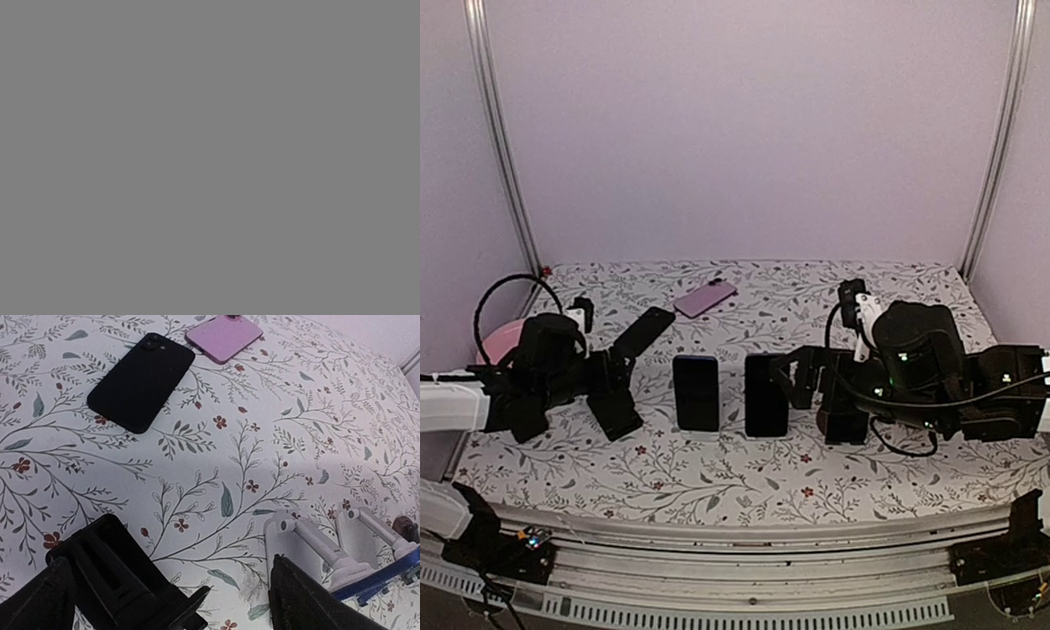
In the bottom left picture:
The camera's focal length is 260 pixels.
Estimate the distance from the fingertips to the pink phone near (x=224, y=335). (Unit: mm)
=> approx. 350mm
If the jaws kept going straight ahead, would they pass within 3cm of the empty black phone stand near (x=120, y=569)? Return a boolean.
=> false
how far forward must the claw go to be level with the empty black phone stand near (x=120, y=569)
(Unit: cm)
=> approx. 3.3cm
